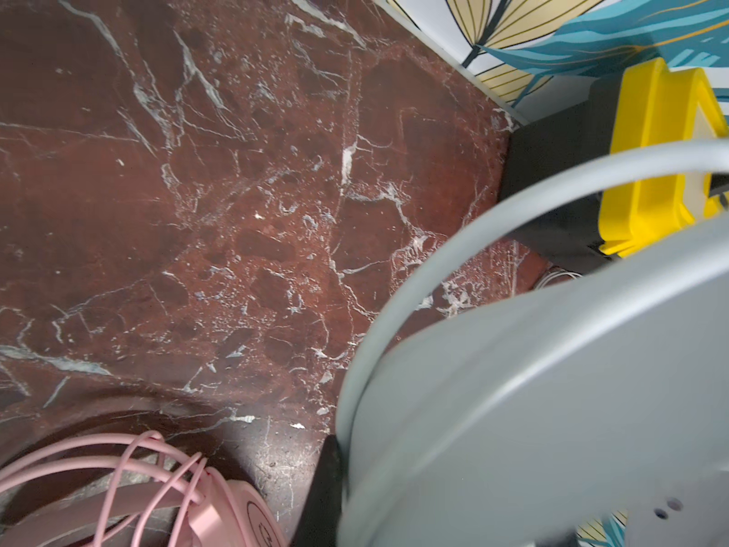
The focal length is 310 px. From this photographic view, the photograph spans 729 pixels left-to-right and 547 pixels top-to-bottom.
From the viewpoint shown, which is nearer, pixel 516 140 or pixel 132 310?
pixel 132 310

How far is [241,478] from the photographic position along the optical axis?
0.27 metres

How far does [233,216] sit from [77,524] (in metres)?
0.22

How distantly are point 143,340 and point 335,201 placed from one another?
0.646 ft

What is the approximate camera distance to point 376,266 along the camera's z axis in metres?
0.34

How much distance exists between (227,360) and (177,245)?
97mm

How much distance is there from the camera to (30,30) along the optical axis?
7.19 inches

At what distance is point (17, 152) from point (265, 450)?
0.28 metres

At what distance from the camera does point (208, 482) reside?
21.7 cm

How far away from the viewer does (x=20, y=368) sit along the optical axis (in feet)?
0.61

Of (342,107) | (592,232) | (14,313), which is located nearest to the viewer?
(14,313)

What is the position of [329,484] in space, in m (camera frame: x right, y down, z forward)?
(-0.008, 0.046, 0.070)

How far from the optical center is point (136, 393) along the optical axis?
8.73 inches

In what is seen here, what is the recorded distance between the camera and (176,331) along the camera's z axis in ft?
0.77

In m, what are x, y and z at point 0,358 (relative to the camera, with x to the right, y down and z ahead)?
(-0.231, 0.050, 0.181)

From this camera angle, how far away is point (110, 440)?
0.20 meters

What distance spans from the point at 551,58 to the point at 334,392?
17.74 inches

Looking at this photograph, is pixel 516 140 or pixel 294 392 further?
pixel 516 140

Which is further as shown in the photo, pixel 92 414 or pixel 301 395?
pixel 301 395

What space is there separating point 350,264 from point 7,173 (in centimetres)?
25.6

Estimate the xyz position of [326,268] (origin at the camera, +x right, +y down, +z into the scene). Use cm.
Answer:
(-3.8, -0.5, 30.3)

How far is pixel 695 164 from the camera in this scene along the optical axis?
0.197 feet

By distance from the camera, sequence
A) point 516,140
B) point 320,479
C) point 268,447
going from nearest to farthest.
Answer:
point 320,479 < point 268,447 < point 516,140
